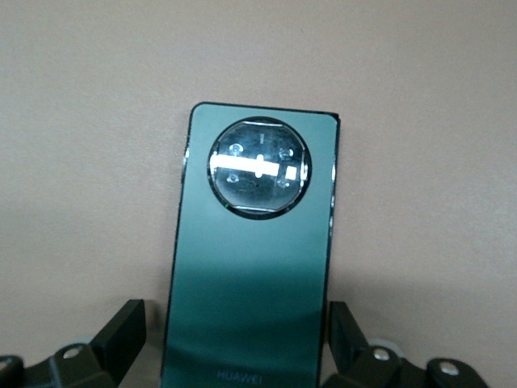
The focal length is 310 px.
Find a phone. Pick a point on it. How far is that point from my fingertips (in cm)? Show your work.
Where the fingertips would meet: pixel (239, 309), depth ≈ 16.4 cm
Phone: pixel (250, 267), depth ≈ 13.6 cm
Ahead = object depth - fingertip depth = 13.6 - 16.4 = -2.8 cm
Right of the fingertips ≈ 0.7 cm
Down from the fingertips ≈ -2.8 cm
Distance = √(ahead² + right² + down²) = √((-2.8)² + 0.7² + (-2.8)²) = 4.0 cm
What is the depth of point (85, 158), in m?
0.16
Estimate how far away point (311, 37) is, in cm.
16.3
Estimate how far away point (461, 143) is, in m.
0.16
